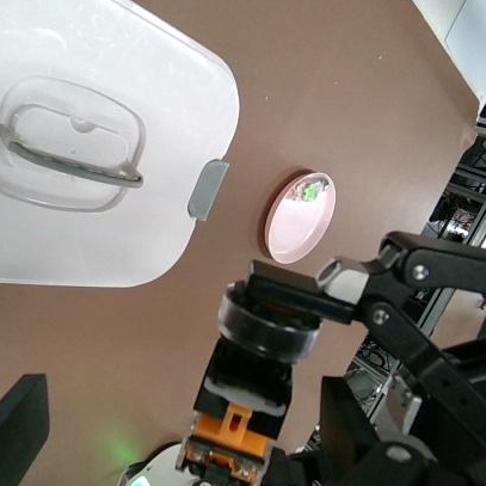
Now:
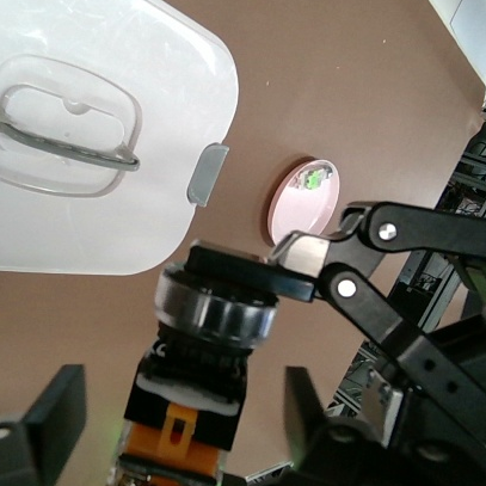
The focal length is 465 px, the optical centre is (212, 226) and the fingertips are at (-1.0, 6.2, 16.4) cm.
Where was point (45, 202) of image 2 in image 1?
[51, 217]
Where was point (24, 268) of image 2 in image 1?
[27, 280]
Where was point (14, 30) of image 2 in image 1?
[26, 53]
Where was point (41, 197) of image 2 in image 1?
[46, 212]
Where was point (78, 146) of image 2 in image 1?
[84, 163]
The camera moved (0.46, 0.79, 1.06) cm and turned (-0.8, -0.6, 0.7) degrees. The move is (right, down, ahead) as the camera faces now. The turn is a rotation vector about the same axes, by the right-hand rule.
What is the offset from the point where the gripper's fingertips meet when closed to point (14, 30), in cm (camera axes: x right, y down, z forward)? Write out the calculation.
Same point in image 1: (26, 53)
Lens distortion: small
Corrected for the turn = (26, 53) rotated by (0.8, 0.6, -0.7) degrees = (29, 49)
Shift in y = 49 - 30 = 19 px
Pixels from centre = 49 - 226 = -177 px
Depth = (focal length × move down - pixels from centre × move ahead) / shift = (465 × 0.79 - (-177) × 1.06) / 19 = (367.35 - (-187.62)) / 19 = 554.97 / 19 = 29.2 cm
Right of the camera ≈ -12.6 cm
Down from the camera ≈ -12.4 cm
From the fingertips = (right, down, depth) - fingertips = (-12.6, -12.4, 29.2) - (-1.0, 6.2, 16.4) = (-11.6, -18.6, 12.8) cm
If I closed now, would that point be between the fingertips? no
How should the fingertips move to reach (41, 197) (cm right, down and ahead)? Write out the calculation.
Same point in image 1: (46, 212)
Lens distortion: small
Corrected for the turn = (46, 212) rotated by (0.8, 0.6, -0.7) degrees = (51, 208)
Shift in y = 208 - 197 = 11 px
Pixels from centre = 208 - 226 = -18 px
Depth = (focal length × move down - pixels from centre × move ahead) / shift = (465 × 0.79 - (-18) × 1.06) / 11 = (367.35 - (-19.08)) / 11 = 386.43 / 11 = 35.1 cm
Right of the camera = (x - centre x) × depth / focal length = (41 - 212) × 35.1 / 465 = -12.9 cm
Down from the camera = (y - centre y) × depth / focal length = (197 - 226) × 35.1 / 465 = -2.2 cm
From the fingertips = (right, down, depth) - fingertips = (-12.9, -2.2, 35.1) - (-1.0, 6.2, 16.4) = (-11.9, -8.4, 18.7) cm
If I closed now, would that point be between the fingertips? no
